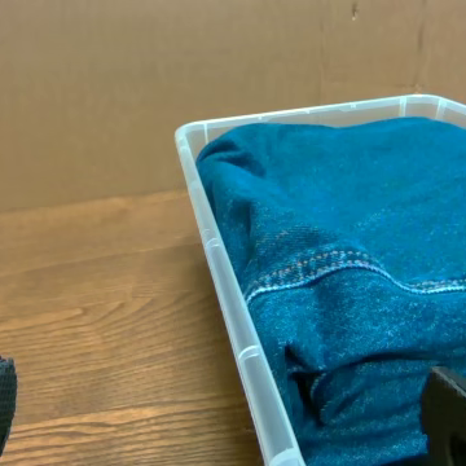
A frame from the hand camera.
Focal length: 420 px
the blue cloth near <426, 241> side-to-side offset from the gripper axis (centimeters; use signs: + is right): 11.3
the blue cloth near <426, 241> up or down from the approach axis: down
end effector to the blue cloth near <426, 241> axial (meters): 0.131
